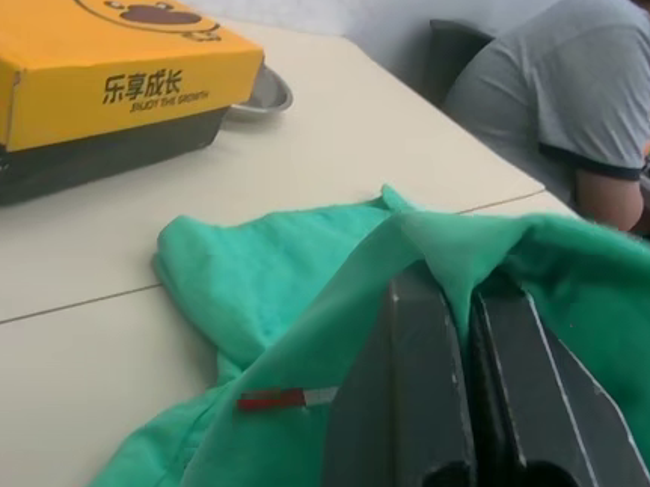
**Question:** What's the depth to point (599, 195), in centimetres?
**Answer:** 94.1 cm

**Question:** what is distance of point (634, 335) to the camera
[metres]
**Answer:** 0.089 m

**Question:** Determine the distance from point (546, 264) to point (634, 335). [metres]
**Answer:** 0.018 m

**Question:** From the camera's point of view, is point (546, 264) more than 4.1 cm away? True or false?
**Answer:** true

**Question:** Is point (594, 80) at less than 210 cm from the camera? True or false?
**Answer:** true

